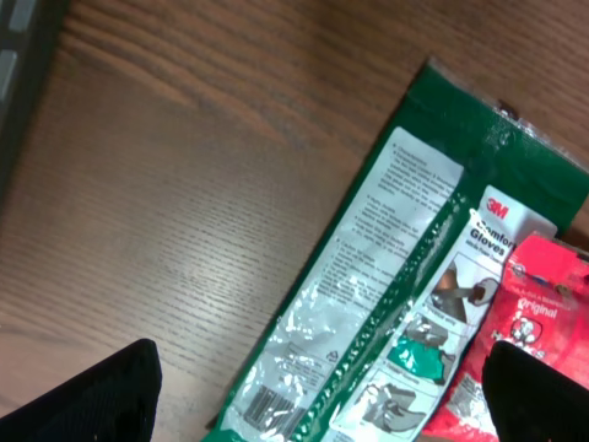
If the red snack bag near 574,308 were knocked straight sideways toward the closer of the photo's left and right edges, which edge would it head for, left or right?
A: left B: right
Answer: B
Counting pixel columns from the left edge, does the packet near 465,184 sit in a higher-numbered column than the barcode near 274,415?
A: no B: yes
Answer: B
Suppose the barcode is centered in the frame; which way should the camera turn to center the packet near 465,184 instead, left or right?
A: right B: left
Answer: A
